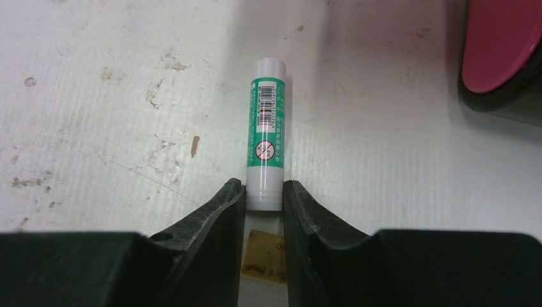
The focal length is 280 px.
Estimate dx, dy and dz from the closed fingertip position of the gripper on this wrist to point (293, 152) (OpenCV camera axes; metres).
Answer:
(0.017, -0.019, 0.007)

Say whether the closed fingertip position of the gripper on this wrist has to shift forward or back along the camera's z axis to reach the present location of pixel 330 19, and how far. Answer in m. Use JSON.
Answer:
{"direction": "forward", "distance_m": 0.025}

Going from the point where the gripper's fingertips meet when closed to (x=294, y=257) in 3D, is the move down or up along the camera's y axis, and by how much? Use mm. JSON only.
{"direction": "down", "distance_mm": 19}

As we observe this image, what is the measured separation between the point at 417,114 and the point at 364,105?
3.1 centimetres

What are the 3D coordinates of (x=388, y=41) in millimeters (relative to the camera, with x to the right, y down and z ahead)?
(74, -69, 170)

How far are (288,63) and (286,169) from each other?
0.06m

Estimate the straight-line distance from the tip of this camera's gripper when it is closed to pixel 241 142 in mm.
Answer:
29

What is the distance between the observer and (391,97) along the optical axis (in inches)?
6.41

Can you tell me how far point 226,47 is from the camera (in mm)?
171

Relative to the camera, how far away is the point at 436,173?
15.3cm

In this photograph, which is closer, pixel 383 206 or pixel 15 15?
pixel 383 206

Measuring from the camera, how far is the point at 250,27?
0.17 meters

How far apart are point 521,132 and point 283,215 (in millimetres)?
145

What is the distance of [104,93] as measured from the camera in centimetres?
16.5

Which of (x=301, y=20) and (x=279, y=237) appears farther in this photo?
(x=301, y=20)

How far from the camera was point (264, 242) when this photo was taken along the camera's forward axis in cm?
13.6

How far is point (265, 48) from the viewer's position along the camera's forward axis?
17.0cm

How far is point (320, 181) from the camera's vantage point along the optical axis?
15.3 centimetres

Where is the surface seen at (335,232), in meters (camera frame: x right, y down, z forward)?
(0.019, 0.022, 0.078)

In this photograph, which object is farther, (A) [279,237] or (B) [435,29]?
(B) [435,29]

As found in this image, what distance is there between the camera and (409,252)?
0.03 m

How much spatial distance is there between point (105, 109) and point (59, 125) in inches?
1.11

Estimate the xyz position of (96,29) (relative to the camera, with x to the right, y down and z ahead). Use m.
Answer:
(-0.110, -0.079, 0.174)

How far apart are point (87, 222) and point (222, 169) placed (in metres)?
0.08

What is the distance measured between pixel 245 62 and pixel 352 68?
6.5 centimetres
